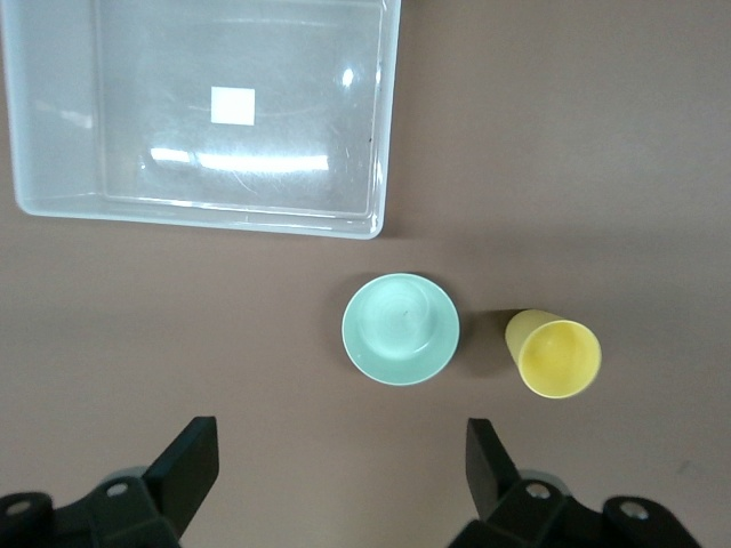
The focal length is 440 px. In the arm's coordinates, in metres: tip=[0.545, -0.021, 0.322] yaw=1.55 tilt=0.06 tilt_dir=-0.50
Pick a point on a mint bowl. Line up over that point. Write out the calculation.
Mint bowl: pixel (401, 329)
Where the gripper would land: (368, 292)
Gap right in the image ~ 0.036 m
Gap up in the image ~ -0.043 m
Image right, in the arm's axes = (cos(yaw), sin(yaw)) = (cos(1.55), sin(1.55)) = (0.021, 1.000)
Image up, in the arm's axes = (-sin(yaw), cos(yaw)) = (-1.000, 0.021)
Move = gap right * image right + gap up * image up = 0.036 * (0.021, 1.000) + (-0.043) * (-1.000, 0.021) = (0.044, 0.035) m
New position = tip + move = (0.545, -0.021) + (0.044, 0.035) = (0.589, 0.014) m
Distance to move = sqrt(0.044**2 + 0.035**2) = 0.056 m
Lined up before the move (within 0.02 m)? 0.056 >= 0.02, so no
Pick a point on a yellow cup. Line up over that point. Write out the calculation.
Yellow cup: pixel (555, 353)
Where the gripper would land: (368, 292)
Gap right in the image ~ 0.201 m
Gap up in the image ~ -0.066 m
Image right, in the arm's axes = (cos(yaw), sin(yaw)) = (cos(1.55), sin(1.55)) = (0.021, 1.000)
Image up, in the arm's axes = (-sin(yaw), cos(yaw)) = (-1.000, 0.021)
Move = gap right * image right + gap up * image up = 0.201 * (0.021, 1.000) + (-0.066) * (-1.000, 0.021) = (0.070, 0.200) m
New position = tip + move = (0.545, -0.021) + (0.070, 0.200) = (0.615, 0.179) m
Distance to move = sqrt(0.070**2 + 0.200**2) = 0.212 m
Lined up before the move (within 0.02 m)? 0.212 >= 0.02, so no
